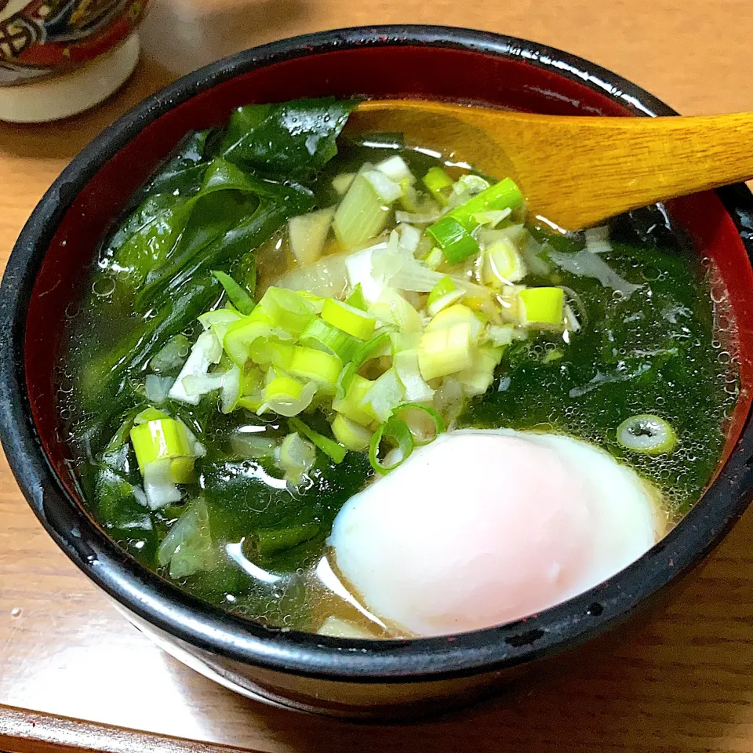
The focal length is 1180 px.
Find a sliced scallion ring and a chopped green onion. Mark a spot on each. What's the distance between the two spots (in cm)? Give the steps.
Sliced scallion ring: pixel (647, 434), depth ≈ 21.1 cm
Chopped green onion: pixel (488, 202), depth ≈ 23.9 cm
Offset in the image plane ≈ 5.2 cm
Depth offset = 23.9 - 21.1 = 2.8 cm
Straight-line distance = sqrt(offset in the image plane^2 + depth offset^2) = sqrt(5.2^2 + 2.8^2) = 5.9 cm
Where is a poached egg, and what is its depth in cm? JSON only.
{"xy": [491, 530], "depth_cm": 19.6}
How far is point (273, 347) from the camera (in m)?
0.21
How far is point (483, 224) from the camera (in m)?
0.24
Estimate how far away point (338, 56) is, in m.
0.23
